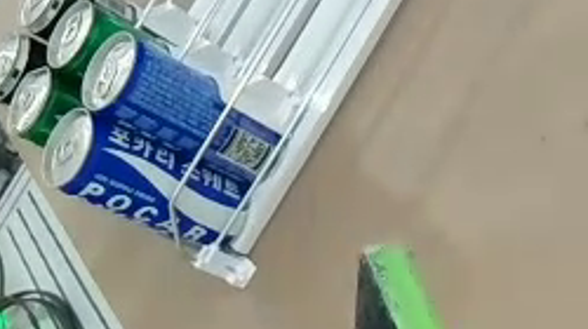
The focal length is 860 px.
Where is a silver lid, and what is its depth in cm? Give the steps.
Pixel: (69, 144)
Opposite edges: (51, 181), (86, 111)
Apparent size = √((86 - 51)² + (181 - 111)²) = 78 px
True size ≈ 4.7 cm
Distance from the camera = focal length · true size / apparent size = 860 · 4.7 / 78 = 51.8 cm
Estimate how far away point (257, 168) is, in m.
0.559
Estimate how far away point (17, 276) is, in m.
1.075
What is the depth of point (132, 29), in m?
0.609
